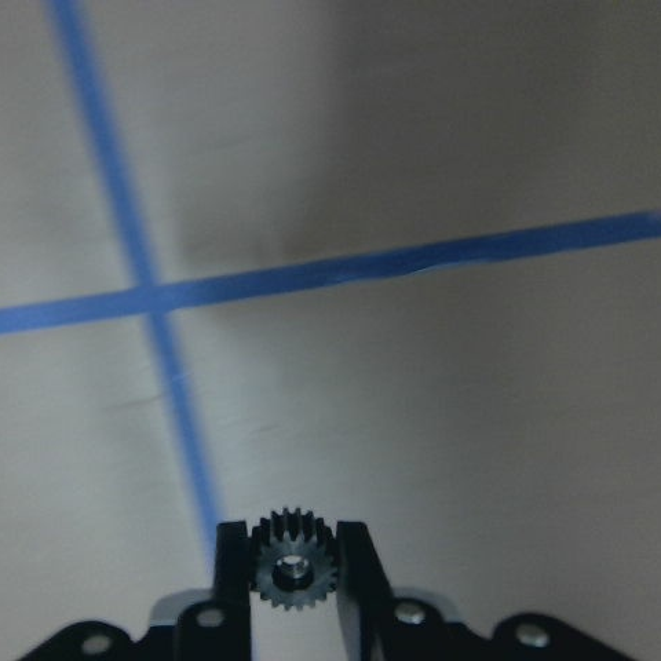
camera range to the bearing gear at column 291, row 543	14.3 centimetres.
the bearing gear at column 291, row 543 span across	1.8 centimetres.
